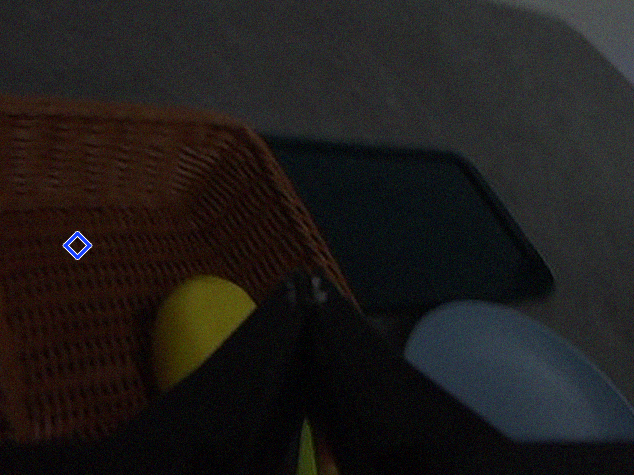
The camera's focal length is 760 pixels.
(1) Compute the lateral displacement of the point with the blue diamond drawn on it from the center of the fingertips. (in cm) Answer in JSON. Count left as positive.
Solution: {"left_cm": 12.3}
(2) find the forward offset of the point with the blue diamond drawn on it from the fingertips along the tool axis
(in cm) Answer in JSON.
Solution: {"result_cm": 24.9}
